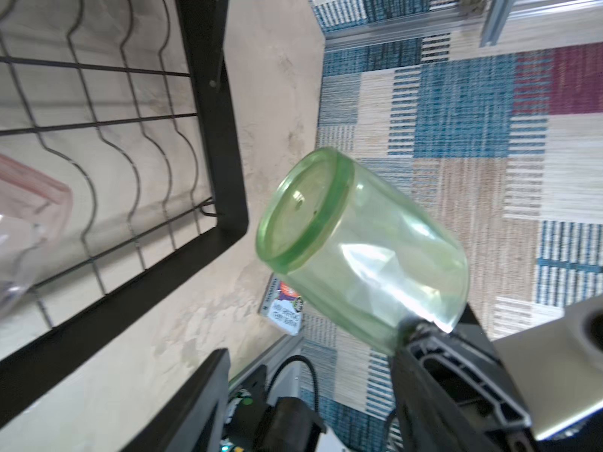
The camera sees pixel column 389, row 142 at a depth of 63 centimetres.
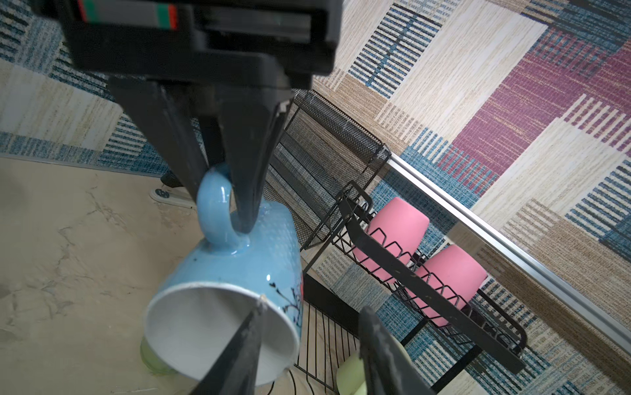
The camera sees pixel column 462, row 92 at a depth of 57 centimetres.
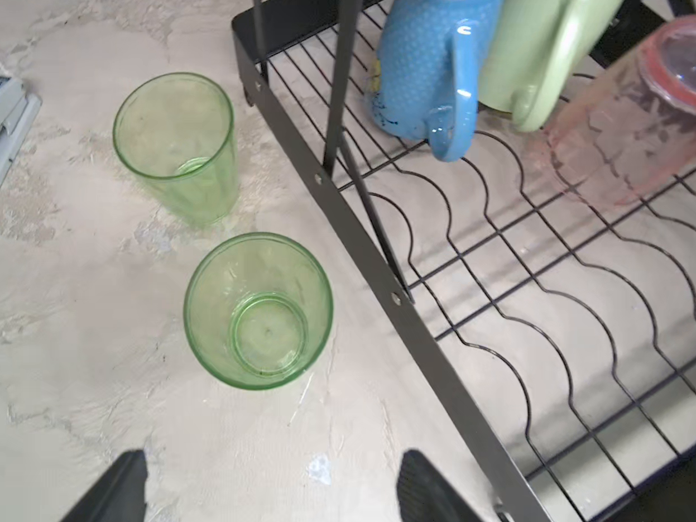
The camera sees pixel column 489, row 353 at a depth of 29 centimetres.
